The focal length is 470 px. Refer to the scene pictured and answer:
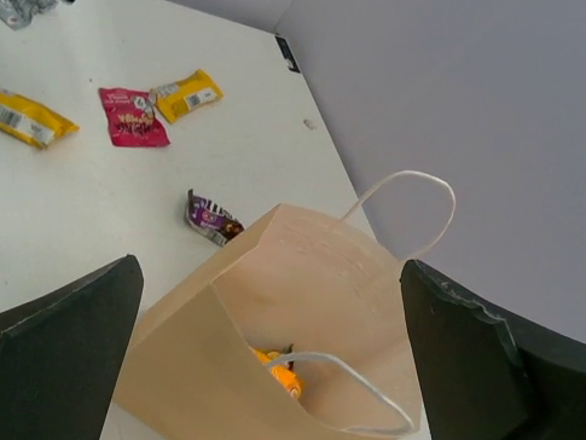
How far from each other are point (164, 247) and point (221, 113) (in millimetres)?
310

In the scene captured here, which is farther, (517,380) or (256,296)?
(256,296)

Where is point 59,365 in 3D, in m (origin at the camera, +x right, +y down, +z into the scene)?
(-0.048, 0.030, 0.097)

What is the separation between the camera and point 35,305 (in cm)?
10.2

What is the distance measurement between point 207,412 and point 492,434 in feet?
1.27

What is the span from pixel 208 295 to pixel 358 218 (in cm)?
62.0

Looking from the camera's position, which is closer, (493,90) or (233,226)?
(233,226)

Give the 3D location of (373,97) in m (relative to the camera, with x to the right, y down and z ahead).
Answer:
(0.160, -0.243, 0.937)

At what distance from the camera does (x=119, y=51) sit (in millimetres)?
765

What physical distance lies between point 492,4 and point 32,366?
855mm

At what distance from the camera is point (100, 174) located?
0.63m

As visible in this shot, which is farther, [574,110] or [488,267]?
[488,267]

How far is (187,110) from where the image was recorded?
77.4cm

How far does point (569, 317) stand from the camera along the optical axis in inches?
26.59

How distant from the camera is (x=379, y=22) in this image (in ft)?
3.03

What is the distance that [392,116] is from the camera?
2.970ft

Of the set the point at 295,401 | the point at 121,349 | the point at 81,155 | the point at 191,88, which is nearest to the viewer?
the point at 121,349

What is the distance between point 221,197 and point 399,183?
351mm

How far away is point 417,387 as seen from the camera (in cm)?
37.9

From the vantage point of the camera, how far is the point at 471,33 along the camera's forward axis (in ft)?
2.57

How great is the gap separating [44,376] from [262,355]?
1.474 ft

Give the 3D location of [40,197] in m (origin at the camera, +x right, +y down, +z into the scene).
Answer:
(-0.302, -0.027, 0.561)

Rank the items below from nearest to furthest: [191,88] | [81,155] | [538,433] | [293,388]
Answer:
1. [538,433]
2. [293,388]
3. [81,155]
4. [191,88]
